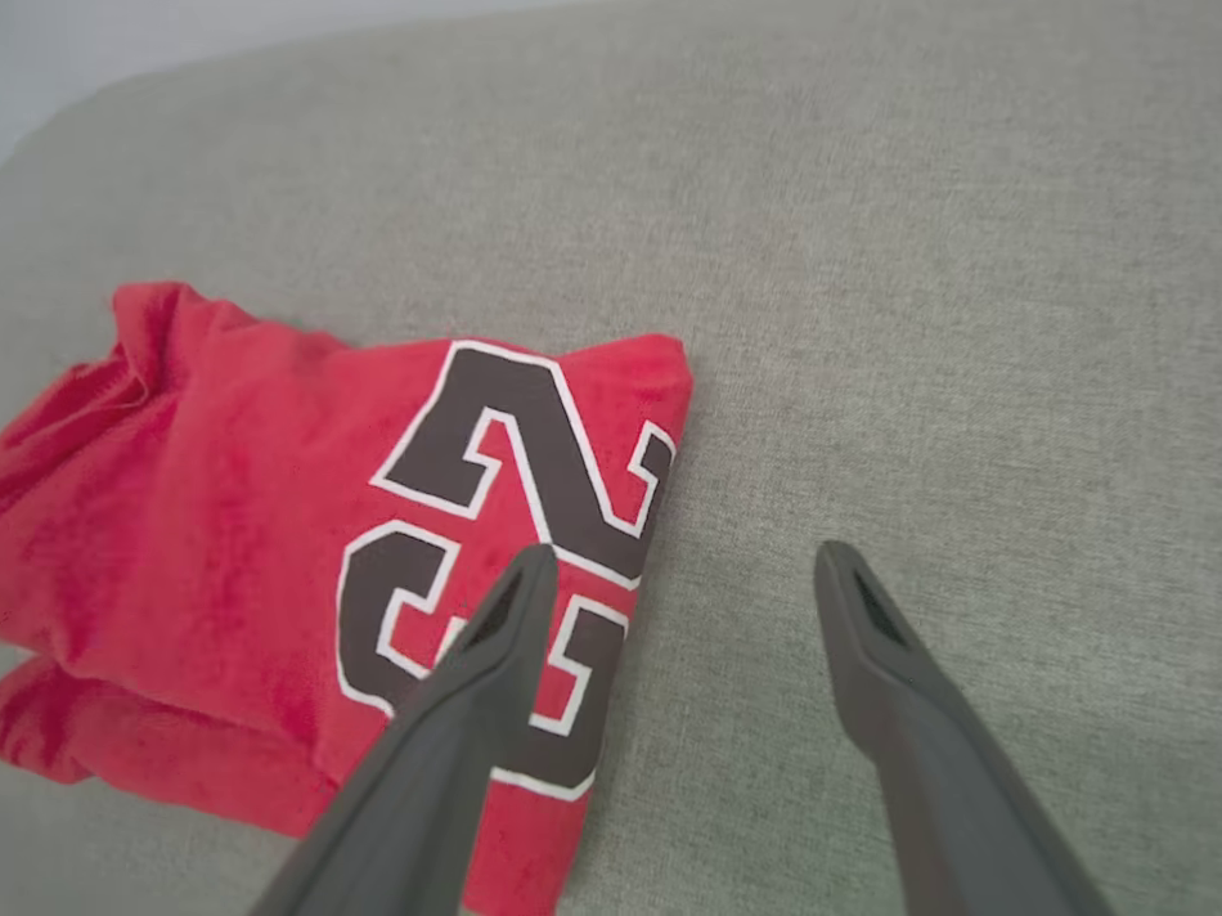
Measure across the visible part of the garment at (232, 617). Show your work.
Physical span ≈ 14.2 cm
Endpoints: (185, 804), (304, 333)
Span in the image = √((304 - 185)² + (804 - 333)²) = 486 px
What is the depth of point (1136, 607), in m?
0.15
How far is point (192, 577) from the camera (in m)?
0.17
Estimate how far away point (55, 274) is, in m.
0.35
